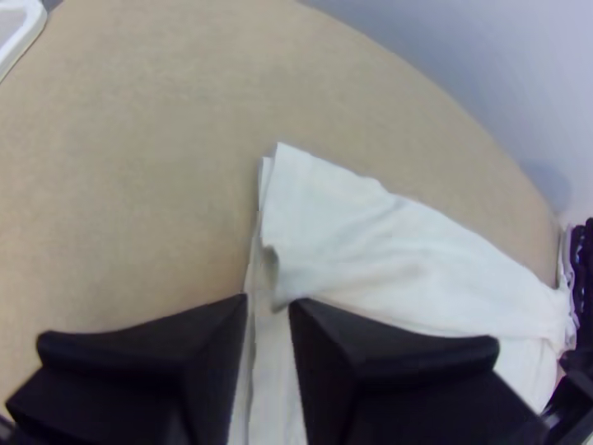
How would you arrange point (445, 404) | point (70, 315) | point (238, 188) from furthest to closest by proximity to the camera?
point (238, 188) > point (70, 315) > point (445, 404)

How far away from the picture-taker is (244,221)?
155 mm

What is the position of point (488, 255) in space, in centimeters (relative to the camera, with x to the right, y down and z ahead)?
(20.4, 3.3, 24.9)

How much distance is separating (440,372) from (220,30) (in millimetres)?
252

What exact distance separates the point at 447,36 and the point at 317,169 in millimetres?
403

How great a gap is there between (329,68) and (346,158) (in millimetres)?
94

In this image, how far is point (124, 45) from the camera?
0.15 m

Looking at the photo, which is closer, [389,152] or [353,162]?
[353,162]

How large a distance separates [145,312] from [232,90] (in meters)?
0.15

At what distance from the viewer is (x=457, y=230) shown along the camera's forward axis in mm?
229

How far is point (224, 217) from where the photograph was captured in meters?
0.15

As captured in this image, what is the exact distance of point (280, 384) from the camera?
0.14 metres

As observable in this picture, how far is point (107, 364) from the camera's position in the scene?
0.03m

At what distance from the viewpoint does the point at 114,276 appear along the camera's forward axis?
117 mm

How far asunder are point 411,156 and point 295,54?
0.443 feet

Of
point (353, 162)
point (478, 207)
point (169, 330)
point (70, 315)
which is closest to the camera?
point (169, 330)

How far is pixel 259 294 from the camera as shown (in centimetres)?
14.5

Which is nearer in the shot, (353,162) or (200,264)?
(200,264)

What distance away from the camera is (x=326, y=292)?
157 millimetres

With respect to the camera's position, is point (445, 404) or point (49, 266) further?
point (49, 266)

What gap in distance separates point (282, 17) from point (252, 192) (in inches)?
7.74

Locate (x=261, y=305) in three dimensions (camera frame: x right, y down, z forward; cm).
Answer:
(-1.8, 4.3, 14.3)

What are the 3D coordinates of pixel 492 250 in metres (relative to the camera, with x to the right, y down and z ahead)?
(0.216, 0.029, 0.256)
